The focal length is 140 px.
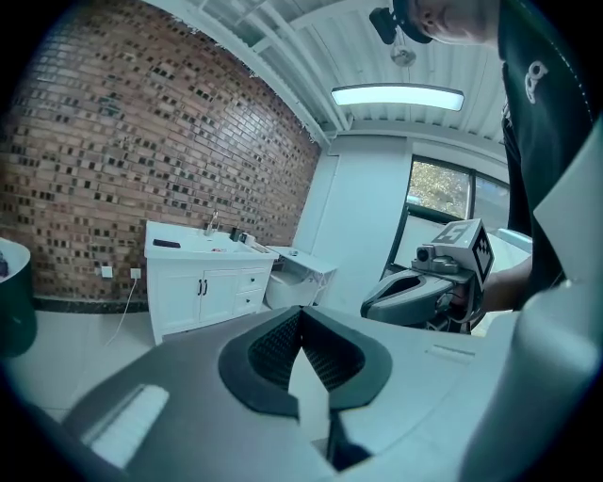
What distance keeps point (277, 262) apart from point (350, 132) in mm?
2282

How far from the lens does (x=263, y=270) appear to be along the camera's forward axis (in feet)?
4.158

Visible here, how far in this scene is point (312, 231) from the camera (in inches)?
84.67

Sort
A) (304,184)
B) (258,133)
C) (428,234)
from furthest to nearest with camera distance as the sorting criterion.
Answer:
(304,184) > (428,234) > (258,133)

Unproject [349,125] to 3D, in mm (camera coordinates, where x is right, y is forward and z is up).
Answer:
(701, 1683, 1662)

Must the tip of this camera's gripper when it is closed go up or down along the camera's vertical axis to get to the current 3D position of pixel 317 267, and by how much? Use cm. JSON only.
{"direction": "down", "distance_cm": 24.6}

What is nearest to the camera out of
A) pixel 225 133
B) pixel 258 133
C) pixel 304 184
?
pixel 225 133

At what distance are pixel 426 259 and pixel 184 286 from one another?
1095 mm

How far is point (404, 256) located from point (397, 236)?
0.963ft

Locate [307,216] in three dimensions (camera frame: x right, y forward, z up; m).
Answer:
(0.109, 2.222, 0.378)

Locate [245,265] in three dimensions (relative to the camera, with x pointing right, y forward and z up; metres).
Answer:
(-0.438, 1.080, -0.200)

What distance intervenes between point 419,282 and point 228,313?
1.329 metres

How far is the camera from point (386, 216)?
62.92 inches

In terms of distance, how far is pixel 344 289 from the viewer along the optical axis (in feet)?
5.928

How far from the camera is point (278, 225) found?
194.3cm

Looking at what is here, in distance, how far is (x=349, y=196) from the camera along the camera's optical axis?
1.882 m

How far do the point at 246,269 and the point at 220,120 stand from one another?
51.28 inches

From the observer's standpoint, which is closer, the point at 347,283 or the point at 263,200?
the point at 263,200

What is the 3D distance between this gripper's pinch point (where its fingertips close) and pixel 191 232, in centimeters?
130.8

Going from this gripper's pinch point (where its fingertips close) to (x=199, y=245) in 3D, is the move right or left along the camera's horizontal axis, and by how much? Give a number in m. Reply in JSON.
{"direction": "left", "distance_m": 0.829}

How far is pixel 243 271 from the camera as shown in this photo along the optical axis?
108.4 centimetres

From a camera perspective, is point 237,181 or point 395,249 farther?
point 395,249

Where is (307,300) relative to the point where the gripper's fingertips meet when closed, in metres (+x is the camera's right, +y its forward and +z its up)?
(0.072, 1.466, -0.654)

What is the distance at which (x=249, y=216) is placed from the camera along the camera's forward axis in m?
1.520

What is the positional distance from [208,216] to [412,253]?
2411 millimetres

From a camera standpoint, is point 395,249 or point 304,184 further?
point 304,184

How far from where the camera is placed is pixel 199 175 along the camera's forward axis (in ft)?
3.193
